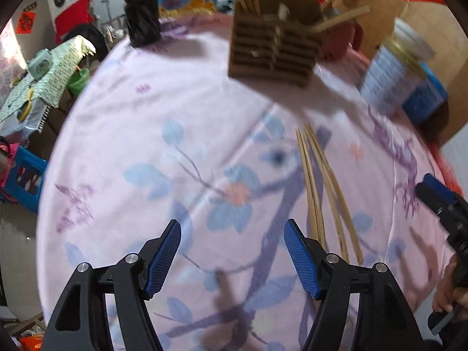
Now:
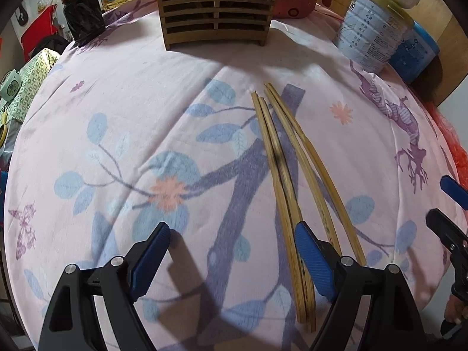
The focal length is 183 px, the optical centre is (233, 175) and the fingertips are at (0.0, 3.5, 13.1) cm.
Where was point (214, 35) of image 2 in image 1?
[268, 74]
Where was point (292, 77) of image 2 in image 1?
[324, 120]
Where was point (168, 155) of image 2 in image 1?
[239, 167]
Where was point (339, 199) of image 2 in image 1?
[348, 214]
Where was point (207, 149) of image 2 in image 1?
[266, 167]
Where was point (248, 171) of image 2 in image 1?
[292, 186]
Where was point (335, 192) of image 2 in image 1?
[346, 209]
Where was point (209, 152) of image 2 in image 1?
[267, 169]
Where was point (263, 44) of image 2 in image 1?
[303, 87]
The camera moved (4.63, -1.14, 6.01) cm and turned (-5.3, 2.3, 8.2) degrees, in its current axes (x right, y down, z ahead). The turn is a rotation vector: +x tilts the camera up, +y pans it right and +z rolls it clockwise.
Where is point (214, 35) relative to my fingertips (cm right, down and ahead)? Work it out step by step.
Match in image 1: (268, 74)
Lens distortion: too large to triangulate
Estimated depth ≈ 18.6 cm
Right of the camera ≈ -2.4 cm
Down from the camera ≈ -18.4 cm
From the fingertips = (right, down, depth) - fingertips = (-2.4, -18.4, 18.6) - (0.0, 3.5, 13.1) = (-2.4, -21.9, 5.5) cm
Between the fingers? no
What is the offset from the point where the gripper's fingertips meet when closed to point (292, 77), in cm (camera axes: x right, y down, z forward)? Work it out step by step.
Match in image 1: (324, 120)
Lens distortion: too large to triangulate
Estimated depth ≈ 18.8 cm
Right of the camera ≈ 7.1 cm
Down from the camera ≈ -11.7 cm
From the fingertips = (right, down, depth) - fingertips = (7.1, -11.7, 18.8) - (0.0, 3.5, 13.1) = (7.1, -15.2, 5.7) cm
Between the fingers? no
